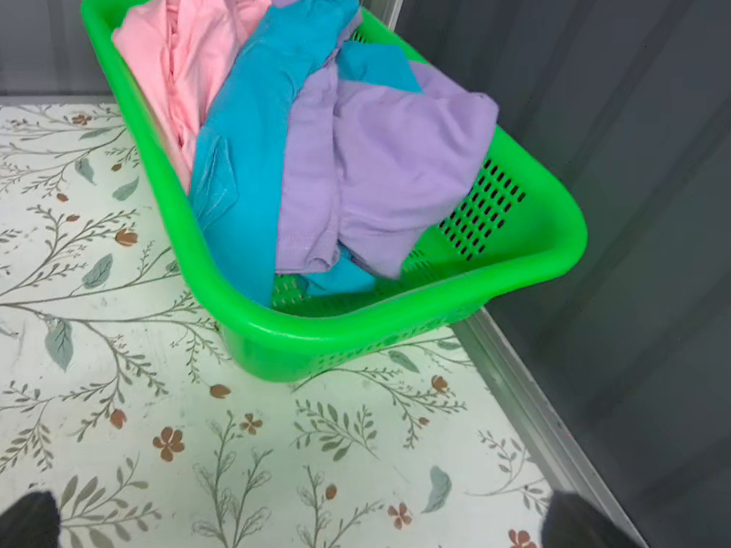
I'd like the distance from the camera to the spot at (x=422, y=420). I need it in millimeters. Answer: 321 mm
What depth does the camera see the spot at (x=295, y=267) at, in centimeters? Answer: 32.0 cm
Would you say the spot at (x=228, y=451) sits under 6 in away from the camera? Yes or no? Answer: no
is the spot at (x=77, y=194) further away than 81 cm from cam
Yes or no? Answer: no
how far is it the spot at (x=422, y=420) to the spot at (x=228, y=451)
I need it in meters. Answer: 0.120 m
